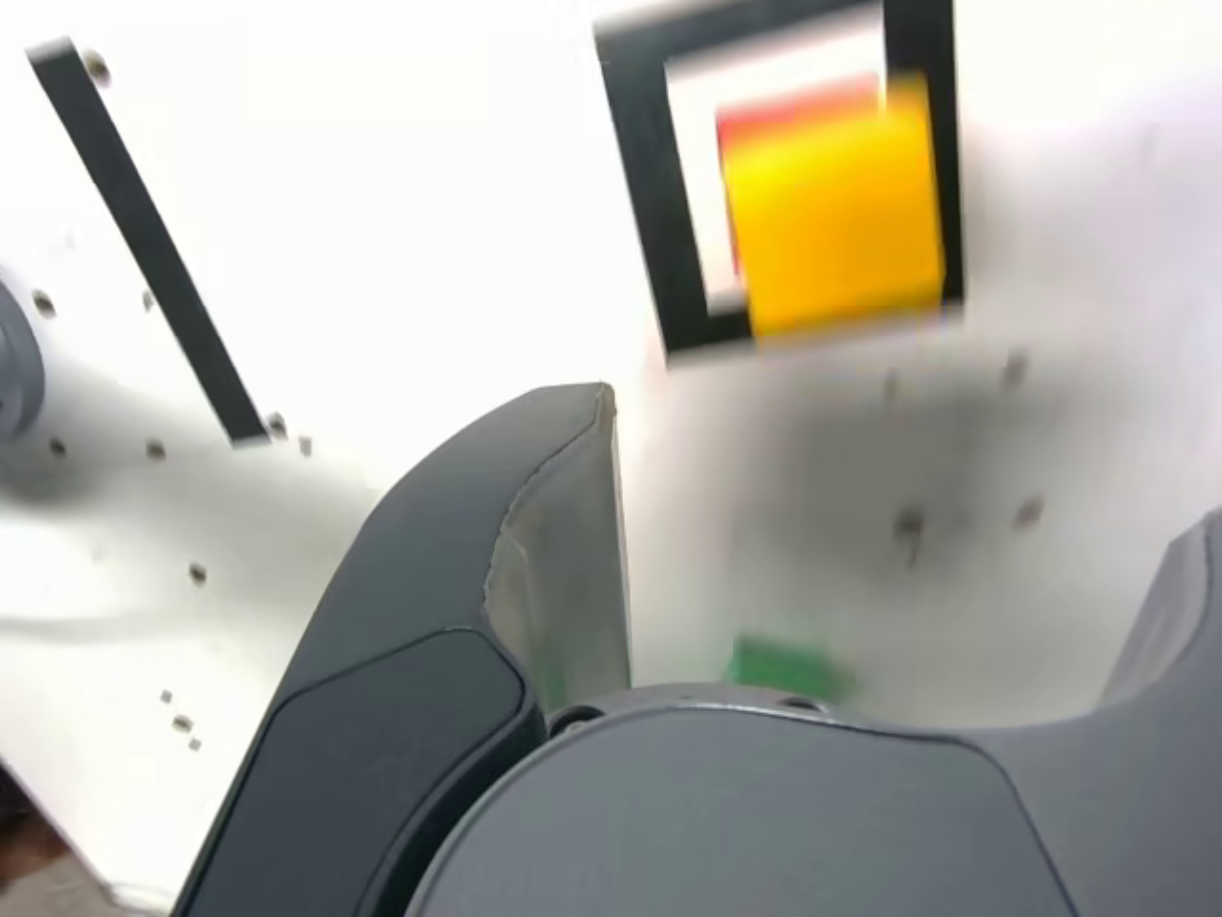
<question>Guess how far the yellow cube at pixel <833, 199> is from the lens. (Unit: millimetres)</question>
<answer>The yellow cube at pixel <833, 199> sits about 176 millimetres away.</answer>
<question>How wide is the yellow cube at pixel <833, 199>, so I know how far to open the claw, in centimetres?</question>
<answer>Probably around 4.7 centimetres.</answer>
